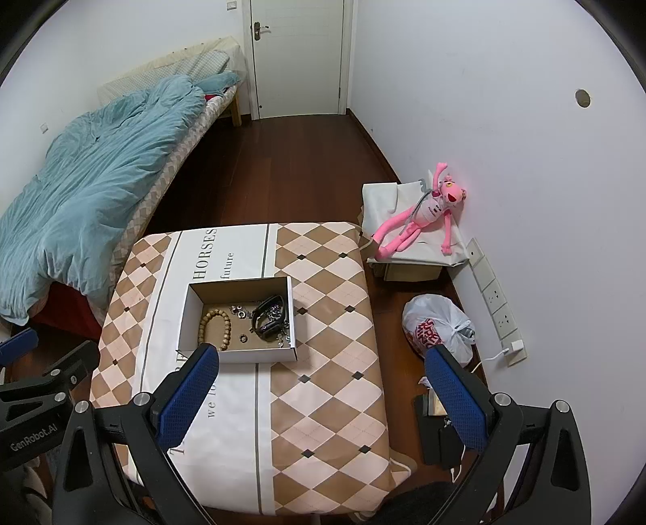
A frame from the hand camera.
Prompt: Camera-to-surface at (x=305, y=450) range? Tell me briefly.
Response: Its depth is about 11.9in.

Prompt: If you stretched a string from the surface at (x=492, y=154) straight to the surface at (x=419, y=230), how long would it be? Tell me briefly.
Response: Close to 16.4in.

Prompt: How much distance separates the camera from the surface at (x=502, y=358)? Tell me briefly.
Response: 23.7in from the camera.

Prompt: Need to know if the surface at (x=294, y=290) is further from the camera than the surface at (x=492, y=154). (yes/no)
Response: no

Prompt: I'd like the distance from the camera to the surface at (x=419, y=230). Tell me briefly.
Response: The surface at (x=419, y=230) sits about 35.5in away.

Prompt: Judging from the image, how far is the surface at (x=305, y=450) from the surface at (x=321, y=193)? Tell me briefly.
Response: Approximately 49.9in.

Prompt: Need depth of the surface at (x=321, y=193) from the camera. Tell me briefly.
Response: About 53.0in.

Prompt: Along the viewing direction, how far away is the surface at (x=267, y=280)? Tell me briefly.
Response: It's 15.6in away.

